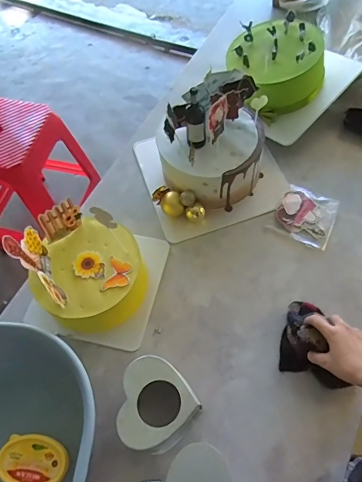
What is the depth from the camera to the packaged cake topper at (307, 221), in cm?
72.7
